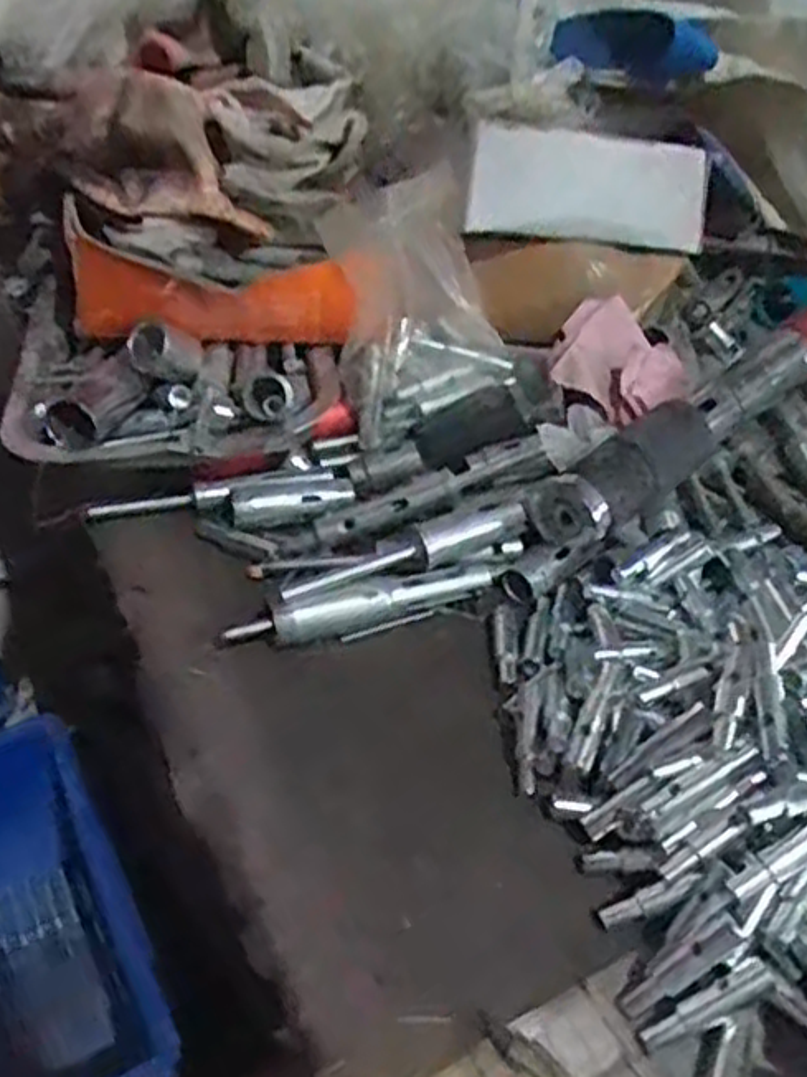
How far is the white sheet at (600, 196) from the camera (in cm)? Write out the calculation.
Endpoints: (471, 177), (706, 199)
Actual size ≈ 14.1 cm
Size in pixels = √((706 − 471)² + (199 − 177)²) = 236 px
Focal length ≈ 1020 px
Distance = focal length × actual size ÷ size in pixels = 1020 × 14.1 ÷ 236 = 60.9 cm
